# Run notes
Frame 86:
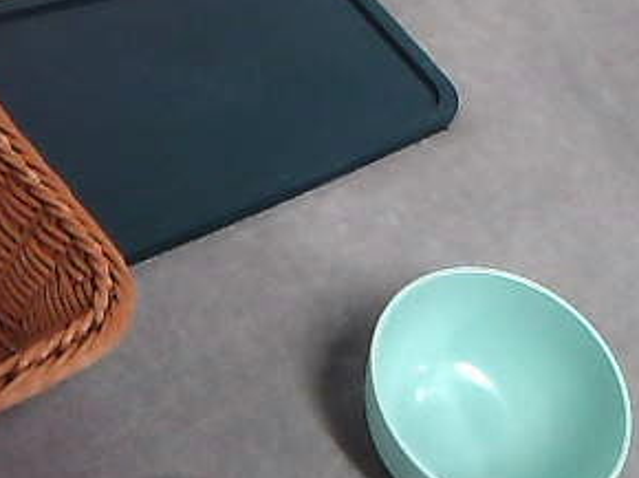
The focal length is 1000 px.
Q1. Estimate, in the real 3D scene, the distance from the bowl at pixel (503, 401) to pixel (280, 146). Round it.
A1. About 18cm.

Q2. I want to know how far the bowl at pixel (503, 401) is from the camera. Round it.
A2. About 47cm.

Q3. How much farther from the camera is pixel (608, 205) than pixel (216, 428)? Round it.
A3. About 15cm.

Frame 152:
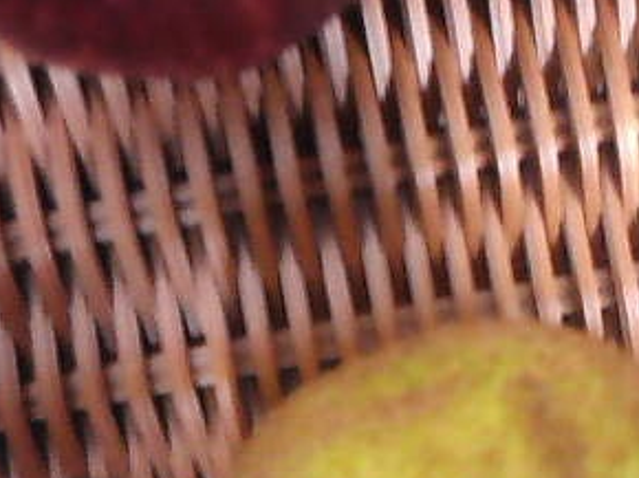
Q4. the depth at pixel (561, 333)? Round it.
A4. About 10cm.

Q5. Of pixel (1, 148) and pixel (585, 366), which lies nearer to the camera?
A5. Pixel (585, 366).

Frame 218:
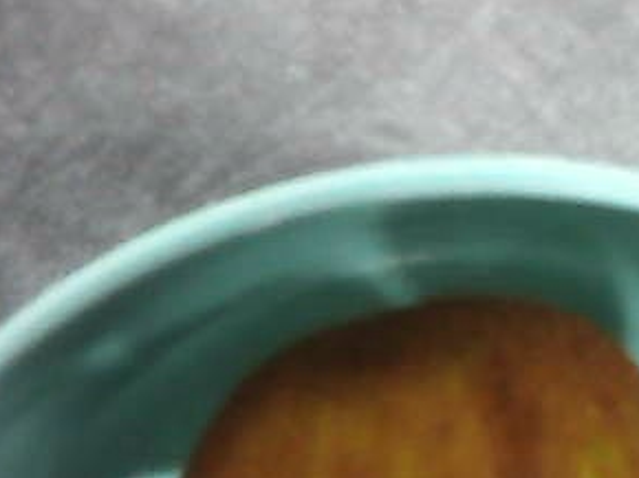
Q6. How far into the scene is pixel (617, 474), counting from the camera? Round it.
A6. About 8cm.

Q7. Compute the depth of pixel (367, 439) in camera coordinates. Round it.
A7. About 9cm.

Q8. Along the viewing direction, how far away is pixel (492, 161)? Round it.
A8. About 13cm.

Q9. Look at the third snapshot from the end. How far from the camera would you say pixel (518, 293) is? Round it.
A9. About 45cm.

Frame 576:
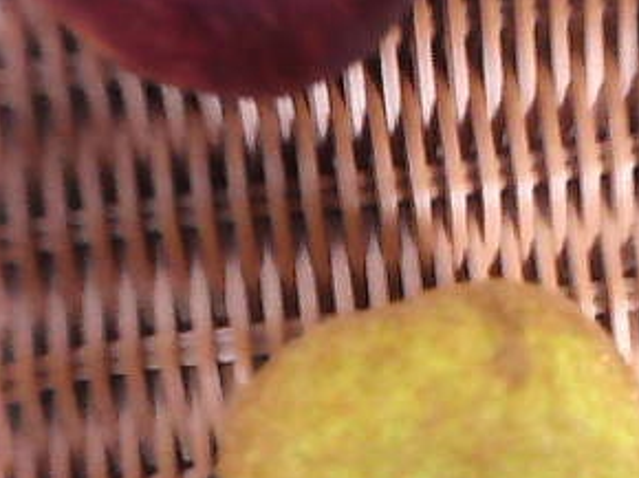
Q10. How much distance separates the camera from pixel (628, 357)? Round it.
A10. About 16cm.

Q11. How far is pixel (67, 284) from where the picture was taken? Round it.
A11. About 16cm.

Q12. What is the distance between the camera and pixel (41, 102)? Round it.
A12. About 16cm.

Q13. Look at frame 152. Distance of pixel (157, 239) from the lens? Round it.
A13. About 13cm.

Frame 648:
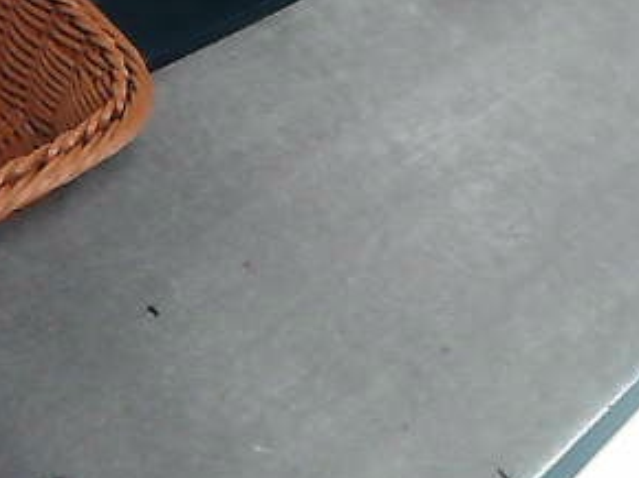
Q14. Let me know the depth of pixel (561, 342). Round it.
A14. About 44cm.

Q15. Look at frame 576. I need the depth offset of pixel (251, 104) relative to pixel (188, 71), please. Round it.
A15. About 4cm.

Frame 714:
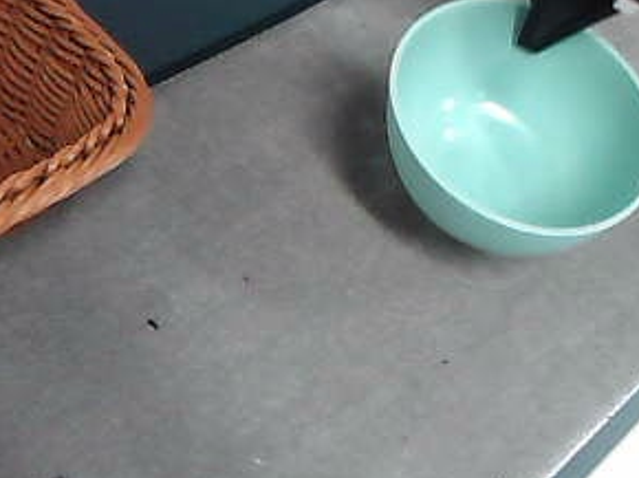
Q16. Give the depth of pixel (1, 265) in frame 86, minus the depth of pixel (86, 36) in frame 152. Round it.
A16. 34cm.

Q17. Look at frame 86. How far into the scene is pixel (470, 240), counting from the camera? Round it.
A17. About 54cm.

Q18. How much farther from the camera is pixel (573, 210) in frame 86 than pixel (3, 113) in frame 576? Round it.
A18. 42cm.

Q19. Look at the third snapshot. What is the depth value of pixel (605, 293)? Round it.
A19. About 13cm.

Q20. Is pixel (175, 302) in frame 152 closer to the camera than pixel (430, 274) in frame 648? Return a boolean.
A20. True

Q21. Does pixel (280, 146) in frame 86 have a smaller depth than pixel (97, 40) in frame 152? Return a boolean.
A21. False

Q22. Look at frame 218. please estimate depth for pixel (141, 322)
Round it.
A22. About 11cm.

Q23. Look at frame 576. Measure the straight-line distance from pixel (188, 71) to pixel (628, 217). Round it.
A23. About 8cm.

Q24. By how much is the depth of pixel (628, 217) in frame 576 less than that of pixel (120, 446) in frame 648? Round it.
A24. 23cm.

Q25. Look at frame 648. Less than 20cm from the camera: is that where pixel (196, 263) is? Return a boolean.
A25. False

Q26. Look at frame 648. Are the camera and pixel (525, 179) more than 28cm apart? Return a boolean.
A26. True

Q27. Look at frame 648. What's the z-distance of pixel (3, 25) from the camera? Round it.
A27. About 43cm.

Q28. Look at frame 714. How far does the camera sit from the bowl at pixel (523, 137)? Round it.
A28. About 47cm.

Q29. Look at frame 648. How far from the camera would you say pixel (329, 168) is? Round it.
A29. About 47cm.

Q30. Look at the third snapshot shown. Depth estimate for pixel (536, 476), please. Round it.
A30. About 8cm.

